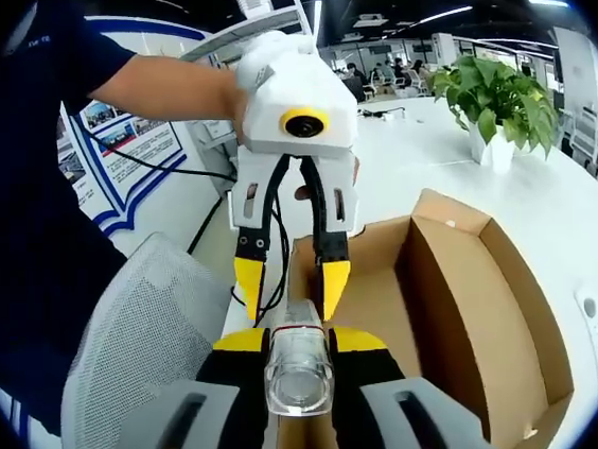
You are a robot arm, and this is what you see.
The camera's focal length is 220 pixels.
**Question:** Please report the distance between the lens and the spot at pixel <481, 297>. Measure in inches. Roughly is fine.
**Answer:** From where the picture was taken, the spot at pixel <481, 297> is about 6 inches away.

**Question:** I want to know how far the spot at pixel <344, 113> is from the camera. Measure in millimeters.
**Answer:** The z-distance from the camera to the spot at pixel <344, 113> is 114 millimeters.

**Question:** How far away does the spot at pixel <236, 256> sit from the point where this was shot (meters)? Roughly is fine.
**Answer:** From the viewpoint of this photo, the spot at pixel <236, 256> is 0.15 meters away.

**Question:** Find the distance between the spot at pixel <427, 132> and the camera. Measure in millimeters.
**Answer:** Seen from the camera, the spot at pixel <427, 132> lies at a depth of 694 millimeters.

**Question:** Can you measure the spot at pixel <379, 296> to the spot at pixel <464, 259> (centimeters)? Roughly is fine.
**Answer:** The spot at pixel <464, 259> lies at a distance from the spot at pixel <379, 296> of about 12 centimeters.

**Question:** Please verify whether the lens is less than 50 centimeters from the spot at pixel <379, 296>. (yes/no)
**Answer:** yes

